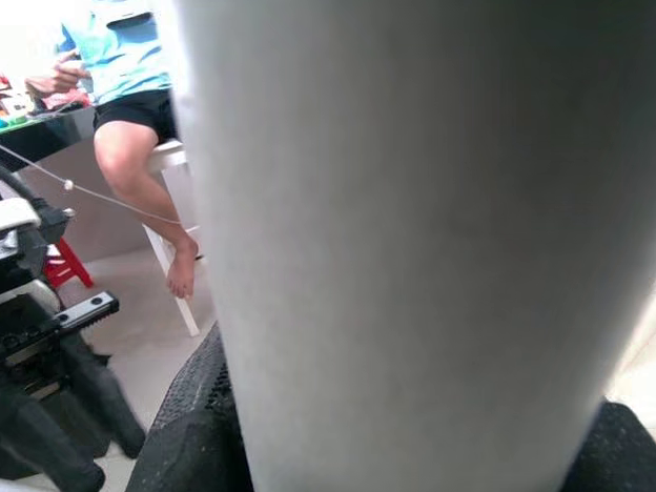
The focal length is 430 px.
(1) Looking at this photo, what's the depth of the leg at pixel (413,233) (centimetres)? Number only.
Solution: 4
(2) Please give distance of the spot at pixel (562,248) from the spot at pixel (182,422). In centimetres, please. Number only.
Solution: 5
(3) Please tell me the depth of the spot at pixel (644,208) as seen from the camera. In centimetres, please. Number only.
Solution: 4
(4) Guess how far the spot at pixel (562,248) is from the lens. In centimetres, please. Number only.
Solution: 4
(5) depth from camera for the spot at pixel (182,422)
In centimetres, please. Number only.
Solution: 6
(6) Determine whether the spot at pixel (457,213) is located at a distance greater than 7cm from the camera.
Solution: no
